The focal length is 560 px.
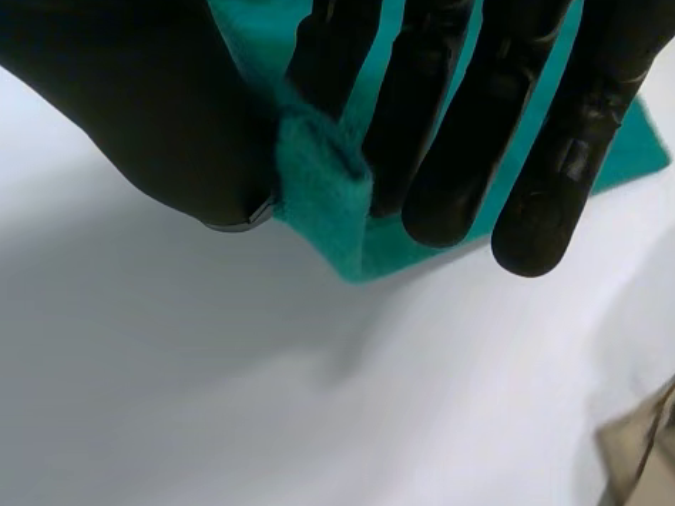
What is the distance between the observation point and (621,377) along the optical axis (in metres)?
0.280

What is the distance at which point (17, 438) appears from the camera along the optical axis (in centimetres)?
14.3

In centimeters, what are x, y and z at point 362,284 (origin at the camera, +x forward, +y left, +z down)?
(21.4, -1.0, 1.2)

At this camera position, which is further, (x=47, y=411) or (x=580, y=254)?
(x=580, y=254)

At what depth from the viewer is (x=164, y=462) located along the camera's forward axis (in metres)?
0.158

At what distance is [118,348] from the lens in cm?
16.2

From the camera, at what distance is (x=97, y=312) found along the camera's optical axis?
163 millimetres

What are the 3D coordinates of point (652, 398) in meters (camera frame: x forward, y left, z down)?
(0.285, -0.165, 0.076)

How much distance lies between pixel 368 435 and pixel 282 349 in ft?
0.141

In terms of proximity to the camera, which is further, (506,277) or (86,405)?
(506,277)

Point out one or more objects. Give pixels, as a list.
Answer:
- green towel (328, 184)

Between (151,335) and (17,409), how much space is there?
39 millimetres

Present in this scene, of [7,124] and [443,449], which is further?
[443,449]

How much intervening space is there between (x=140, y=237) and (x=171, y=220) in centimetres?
1.2

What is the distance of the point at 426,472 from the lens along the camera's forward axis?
0.202 meters

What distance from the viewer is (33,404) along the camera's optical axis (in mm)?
147

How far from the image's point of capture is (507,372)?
0.239 m

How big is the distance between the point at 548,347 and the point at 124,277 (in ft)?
0.619
